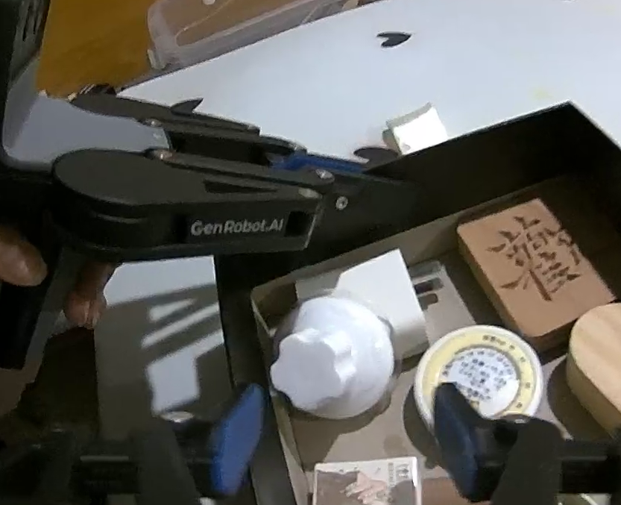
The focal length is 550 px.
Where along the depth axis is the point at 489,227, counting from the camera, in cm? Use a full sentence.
Looking through the camera, the point at 489,227 is about 25.1 cm away.
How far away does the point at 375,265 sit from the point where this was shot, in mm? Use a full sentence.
The z-distance from the camera to the point at 375,265 is 246 mm.
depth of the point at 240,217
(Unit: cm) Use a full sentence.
The estimated depth of the point at 240,217 from the camera is 16.2 cm.
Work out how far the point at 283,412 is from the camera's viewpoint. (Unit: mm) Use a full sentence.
The range from the camera to the point at 283,412 is 226 mm.
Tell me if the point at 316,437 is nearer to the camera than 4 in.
no
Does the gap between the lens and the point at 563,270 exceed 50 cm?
no
